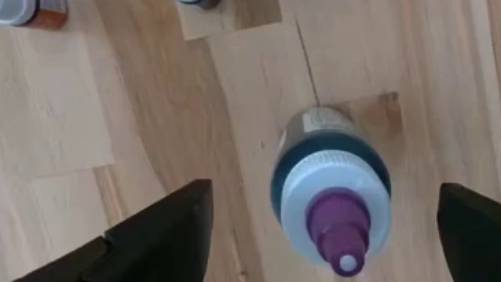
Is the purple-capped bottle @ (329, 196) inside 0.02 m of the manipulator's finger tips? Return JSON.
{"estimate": true}
